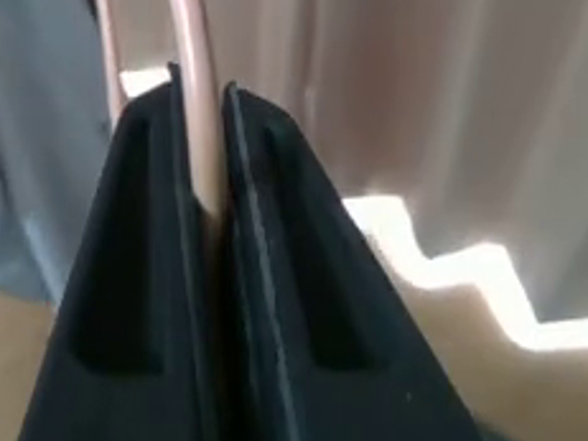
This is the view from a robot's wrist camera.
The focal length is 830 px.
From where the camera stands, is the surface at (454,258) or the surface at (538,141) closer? surface at (538,141)
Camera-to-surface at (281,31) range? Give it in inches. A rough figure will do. 40
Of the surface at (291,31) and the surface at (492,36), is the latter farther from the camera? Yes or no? no
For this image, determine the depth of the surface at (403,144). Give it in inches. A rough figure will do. 43
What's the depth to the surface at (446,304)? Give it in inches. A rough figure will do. 46
